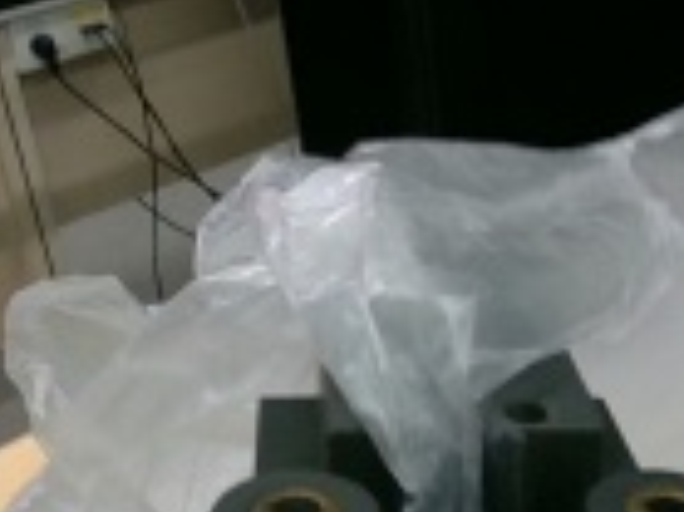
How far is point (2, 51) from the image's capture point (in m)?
1.642

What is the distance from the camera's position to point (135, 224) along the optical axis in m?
1.902

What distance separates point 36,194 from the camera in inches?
68.26

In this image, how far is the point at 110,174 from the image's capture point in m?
1.799

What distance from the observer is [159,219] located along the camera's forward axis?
188.1cm

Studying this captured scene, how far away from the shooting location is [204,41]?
185.1 centimetres

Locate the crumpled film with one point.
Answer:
[445, 268]

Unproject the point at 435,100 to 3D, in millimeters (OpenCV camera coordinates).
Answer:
(128, -213, 1481)

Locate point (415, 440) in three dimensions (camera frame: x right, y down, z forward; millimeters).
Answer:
(6, 15, 88)

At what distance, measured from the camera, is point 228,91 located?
190.9 centimetres

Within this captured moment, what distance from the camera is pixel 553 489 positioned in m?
0.081
